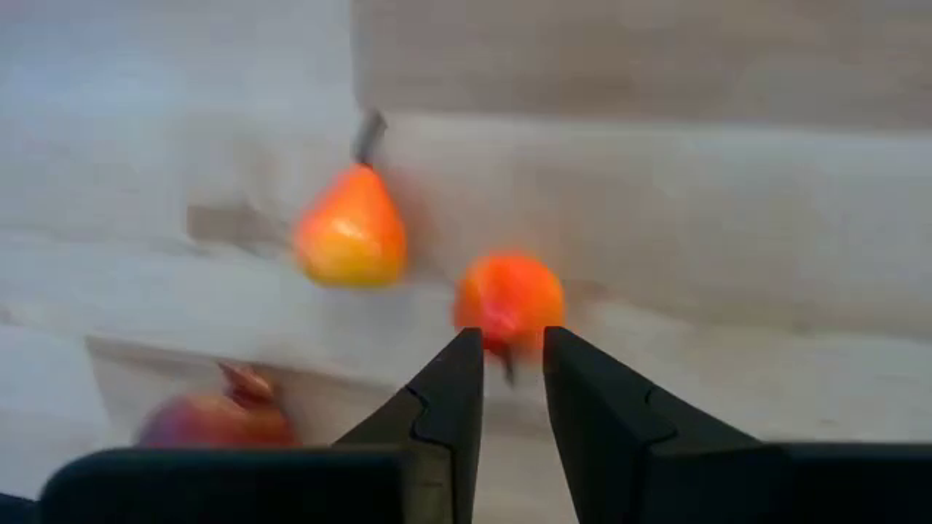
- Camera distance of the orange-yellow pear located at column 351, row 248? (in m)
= 0.120
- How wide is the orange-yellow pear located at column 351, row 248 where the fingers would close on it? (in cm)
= 2.9
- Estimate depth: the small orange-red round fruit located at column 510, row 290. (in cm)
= 12.7
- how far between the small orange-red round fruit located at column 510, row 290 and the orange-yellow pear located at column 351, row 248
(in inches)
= 1.7
